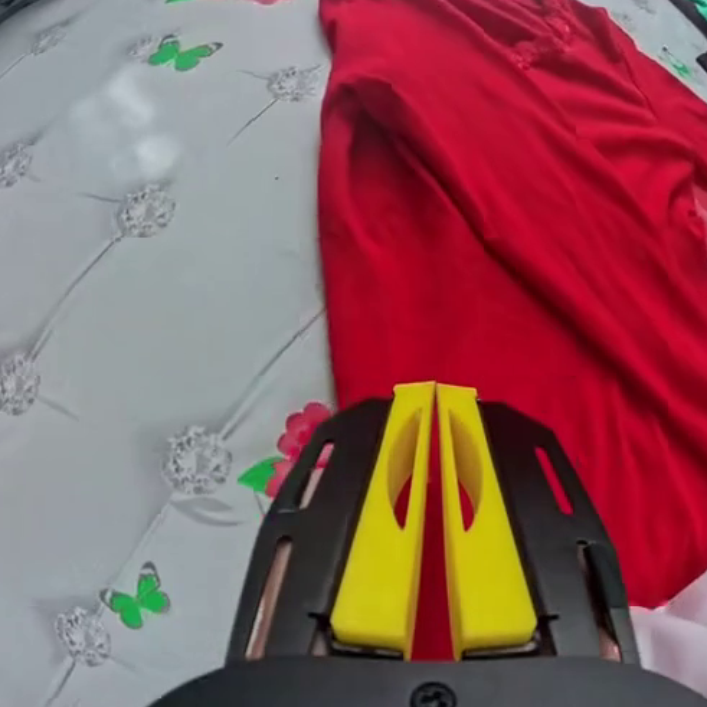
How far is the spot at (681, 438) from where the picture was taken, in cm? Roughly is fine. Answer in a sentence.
The spot at (681, 438) sits 18 centimeters from the camera.
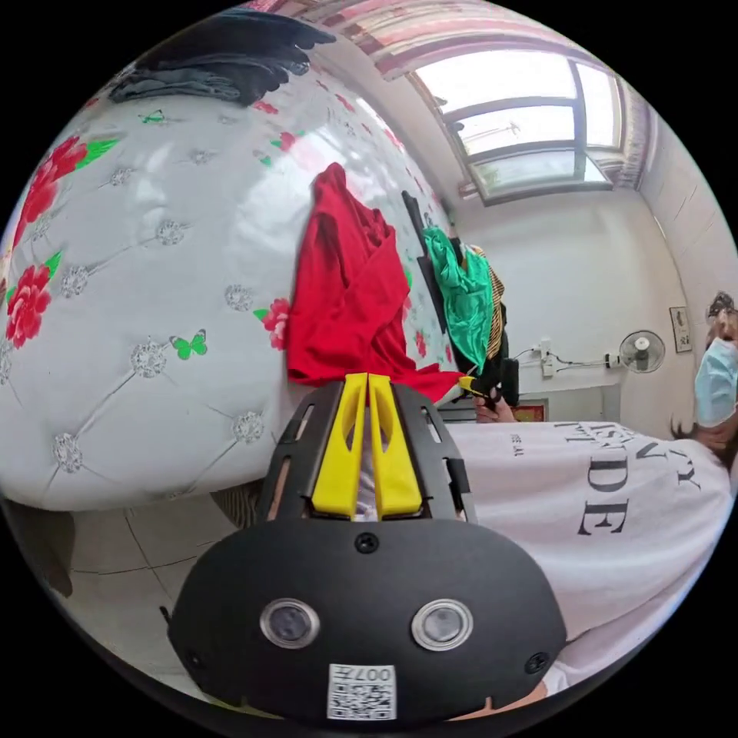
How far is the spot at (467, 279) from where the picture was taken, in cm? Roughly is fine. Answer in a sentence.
The spot at (467, 279) sits 76 centimeters from the camera.
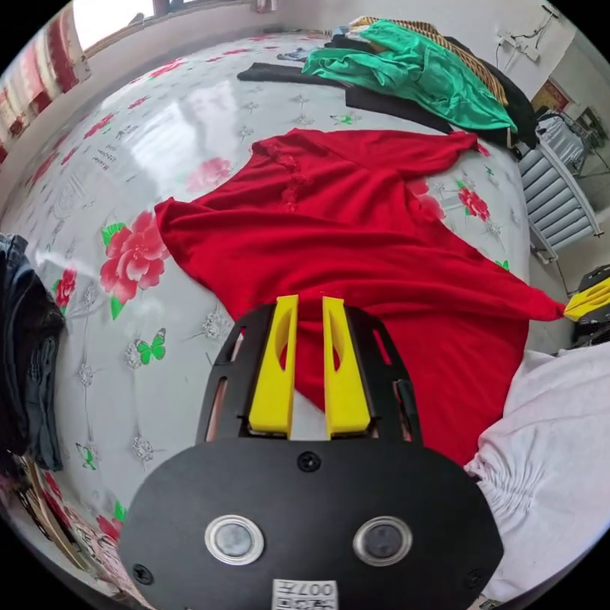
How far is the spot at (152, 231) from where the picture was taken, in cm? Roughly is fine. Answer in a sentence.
The spot at (152, 231) sits 21 centimeters from the camera.
